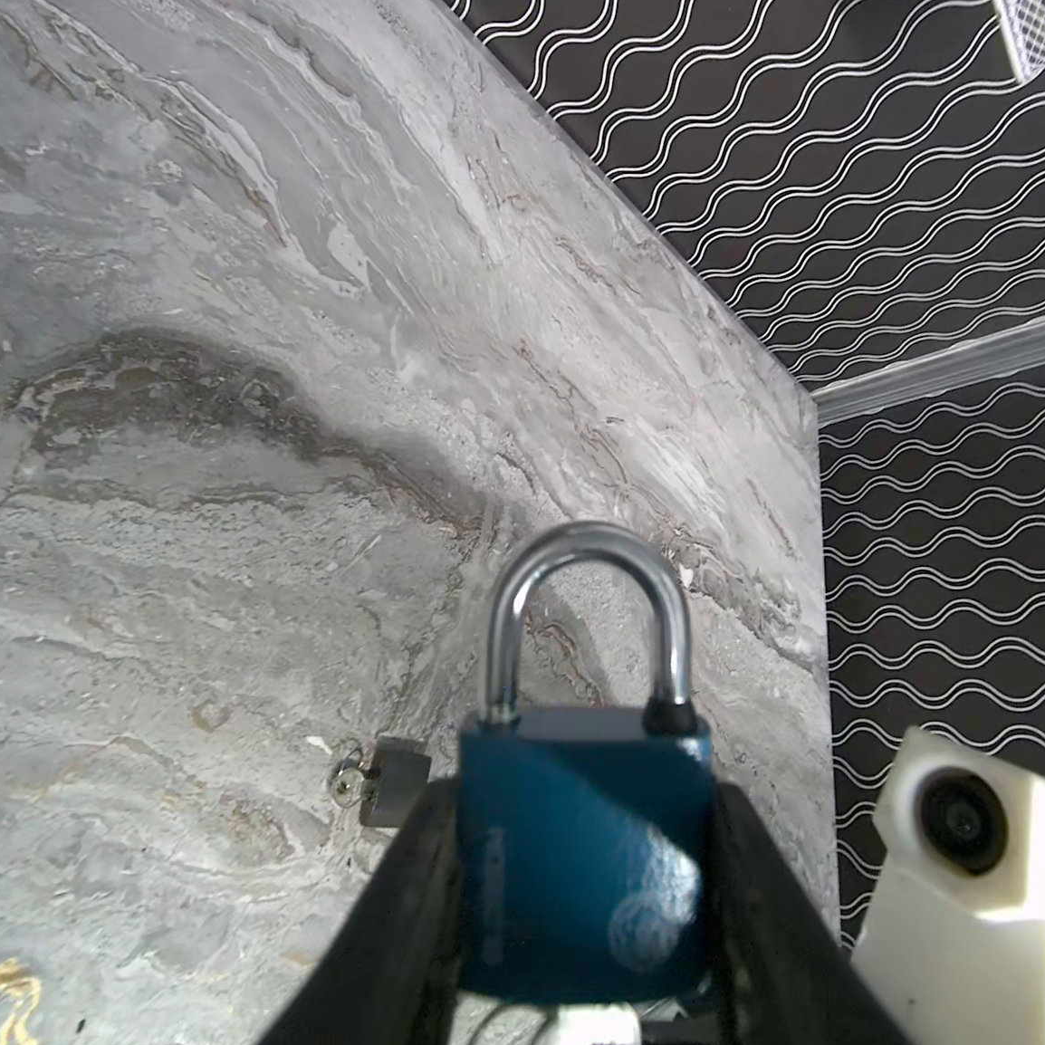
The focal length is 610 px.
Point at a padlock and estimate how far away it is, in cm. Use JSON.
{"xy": [582, 786], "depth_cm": 8.5}
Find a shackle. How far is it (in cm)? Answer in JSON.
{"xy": [582, 541], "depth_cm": 9.2}
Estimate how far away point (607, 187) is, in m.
0.56
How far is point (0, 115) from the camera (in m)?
0.24
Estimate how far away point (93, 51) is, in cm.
27.4
